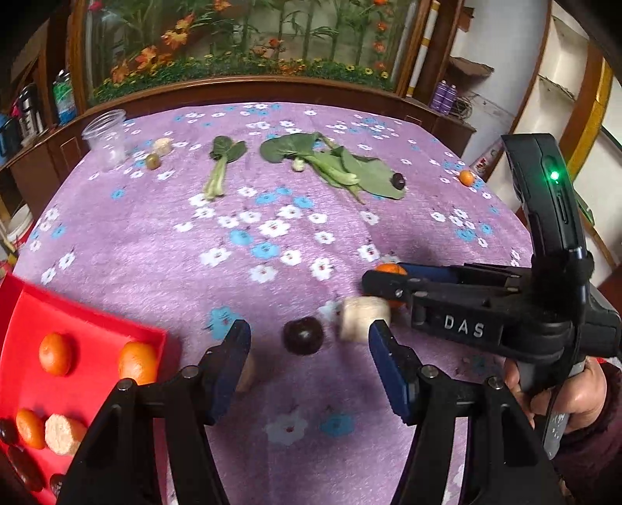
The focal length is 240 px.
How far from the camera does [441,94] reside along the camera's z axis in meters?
1.022

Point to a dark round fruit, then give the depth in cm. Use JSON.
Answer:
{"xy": [302, 336], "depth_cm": 14.6}

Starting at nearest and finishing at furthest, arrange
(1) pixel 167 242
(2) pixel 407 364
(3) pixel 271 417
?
1. (2) pixel 407 364
2. (3) pixel 271 417
3. (1) pixel 167 242

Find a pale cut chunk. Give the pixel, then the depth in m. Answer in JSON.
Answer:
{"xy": [364, 319], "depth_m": 0.145}

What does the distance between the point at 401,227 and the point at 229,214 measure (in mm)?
189

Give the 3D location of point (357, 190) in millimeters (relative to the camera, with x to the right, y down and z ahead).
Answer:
(59, -89, 285)

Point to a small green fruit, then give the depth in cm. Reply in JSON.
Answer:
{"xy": [152, 161], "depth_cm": 25.9}

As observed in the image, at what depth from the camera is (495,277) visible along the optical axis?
13.4cm

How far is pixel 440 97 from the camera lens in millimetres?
1039

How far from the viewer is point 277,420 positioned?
12.5cm

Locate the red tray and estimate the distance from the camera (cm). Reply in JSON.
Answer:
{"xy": [117, 321], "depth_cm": 11.2}

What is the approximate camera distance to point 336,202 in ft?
0.844

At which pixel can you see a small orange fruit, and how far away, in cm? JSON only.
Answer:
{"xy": [465, 178], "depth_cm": 37.7}

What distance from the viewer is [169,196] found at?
235mm

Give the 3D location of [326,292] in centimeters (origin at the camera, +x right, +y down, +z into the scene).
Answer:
(1.3, 2.5, 19.1)

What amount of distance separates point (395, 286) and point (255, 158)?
0.263 metres

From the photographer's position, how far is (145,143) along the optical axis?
0.320 m

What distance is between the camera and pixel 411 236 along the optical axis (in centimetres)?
25.2

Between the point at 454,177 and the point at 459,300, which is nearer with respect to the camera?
the point at 459,300

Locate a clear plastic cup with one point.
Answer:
(105, 140)

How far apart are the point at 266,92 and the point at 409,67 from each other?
836 millimetres

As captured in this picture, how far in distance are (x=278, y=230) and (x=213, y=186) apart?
101 mm

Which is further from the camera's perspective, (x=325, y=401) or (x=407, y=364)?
(x=325, y=401)
